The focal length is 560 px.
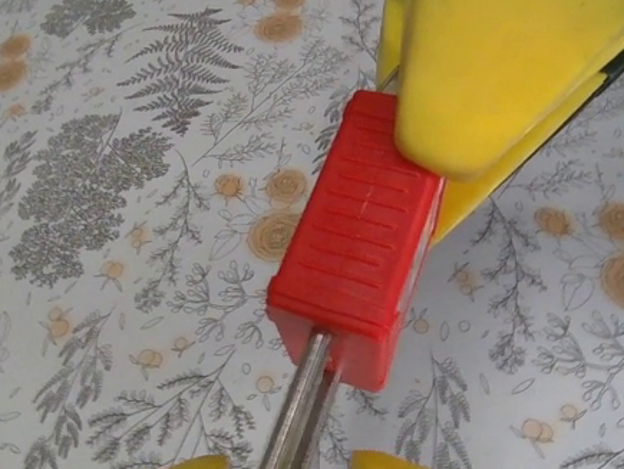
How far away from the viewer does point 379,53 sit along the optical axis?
154 mm

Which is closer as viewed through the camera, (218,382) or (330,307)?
(330,307)

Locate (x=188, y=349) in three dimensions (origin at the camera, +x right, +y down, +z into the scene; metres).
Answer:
(-0.069, 0.064, 0.305)

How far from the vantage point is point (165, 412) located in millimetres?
283

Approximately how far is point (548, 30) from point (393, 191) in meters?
0.03

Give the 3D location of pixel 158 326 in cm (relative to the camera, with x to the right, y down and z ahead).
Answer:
(-8.9, 5.3, 31.5)

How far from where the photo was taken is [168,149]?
40.2cm

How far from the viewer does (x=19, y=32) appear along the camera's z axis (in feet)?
1.68

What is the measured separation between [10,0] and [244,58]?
0.27 metres

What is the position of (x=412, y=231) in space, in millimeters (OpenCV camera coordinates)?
(16, 0, 91)

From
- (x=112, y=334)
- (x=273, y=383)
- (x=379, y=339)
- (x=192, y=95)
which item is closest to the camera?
(x=379, y=339)

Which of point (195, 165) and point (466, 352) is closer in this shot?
point (466, 352)

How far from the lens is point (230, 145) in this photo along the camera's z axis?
400 millimetres

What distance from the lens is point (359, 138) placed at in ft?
0.33

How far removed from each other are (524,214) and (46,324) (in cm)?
29.4

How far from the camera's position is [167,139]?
1.339ft

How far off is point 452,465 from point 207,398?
12.7 cm

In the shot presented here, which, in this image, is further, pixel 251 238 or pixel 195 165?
pixel 195 165

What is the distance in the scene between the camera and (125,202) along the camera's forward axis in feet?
1.23

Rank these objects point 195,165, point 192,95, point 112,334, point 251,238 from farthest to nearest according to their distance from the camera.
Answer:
point 192,95, point 195,165, point 251,238, point 112,334

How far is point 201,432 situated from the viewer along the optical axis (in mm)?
276

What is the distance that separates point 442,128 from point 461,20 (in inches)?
0.63

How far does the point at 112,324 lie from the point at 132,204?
0.301 ft
